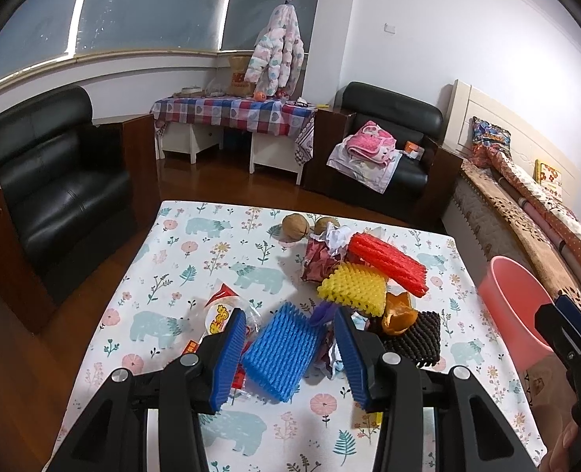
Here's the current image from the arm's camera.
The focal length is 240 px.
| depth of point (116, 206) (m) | 0.80 |
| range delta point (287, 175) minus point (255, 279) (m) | 1.48 |
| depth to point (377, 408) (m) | 0.06 |
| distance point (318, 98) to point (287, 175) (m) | 0.73 |
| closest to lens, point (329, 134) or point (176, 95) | point (329, 134) |
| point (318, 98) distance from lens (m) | 1.76 |
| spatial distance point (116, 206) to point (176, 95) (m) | 1.36 |
